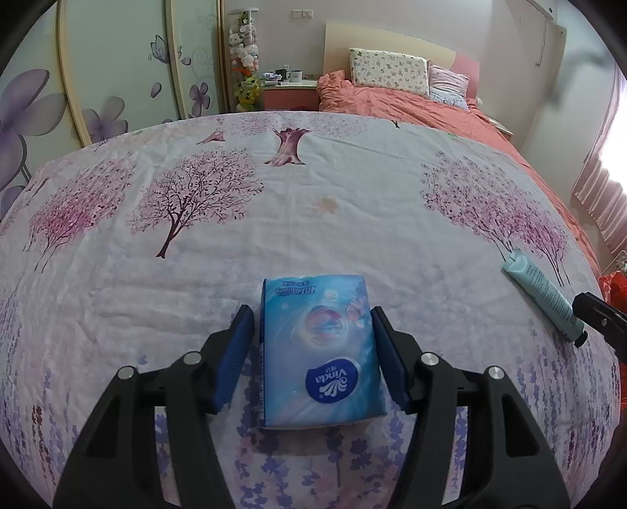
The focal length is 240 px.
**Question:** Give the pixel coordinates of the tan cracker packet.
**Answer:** The camera can't see the tan cracker packet from here.

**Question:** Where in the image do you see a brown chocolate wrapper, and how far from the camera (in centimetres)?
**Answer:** I can't answer that: there isn't a brown chocolate wrapper in the photo.

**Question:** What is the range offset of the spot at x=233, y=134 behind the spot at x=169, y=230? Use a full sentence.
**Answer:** Depth-wise, the spot at x=233, y=134 exceeds the spot at x=169, y=230 by 10.8 cm.

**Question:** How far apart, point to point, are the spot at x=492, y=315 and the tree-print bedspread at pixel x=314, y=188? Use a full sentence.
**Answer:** The distance of the spot at x=492, y=315 from the tree-print bedspread at pixel x=314, y=188 is about 17.2 cm.

